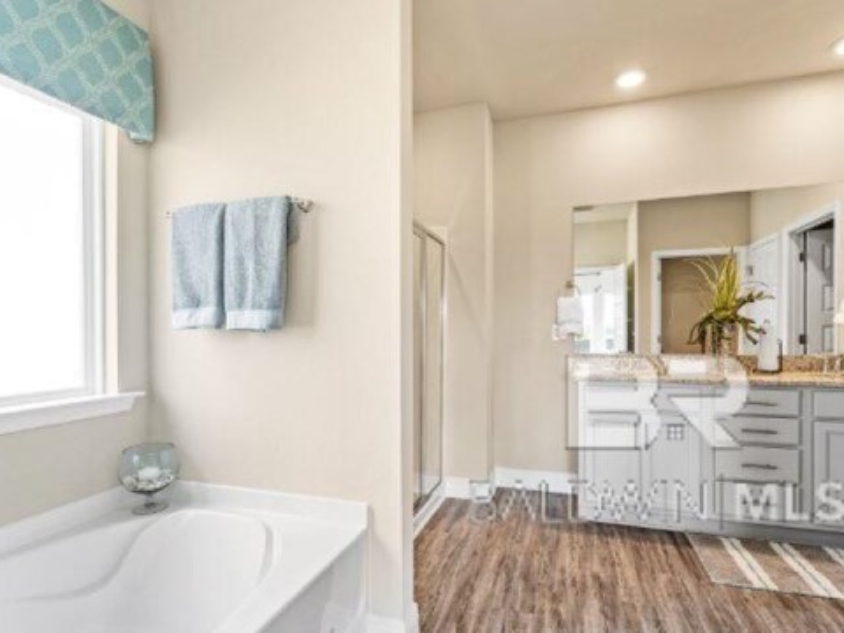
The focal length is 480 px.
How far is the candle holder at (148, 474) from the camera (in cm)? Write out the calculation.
Edge pixels: (147, 442), (147, 515)
Real span ≈ 27.8 cm
Span in the image = 515 - 442 = 73 px
Distance from the camera = focal length * real span / span in the image = 480 * 27.8 / 73 = 182.8 cm
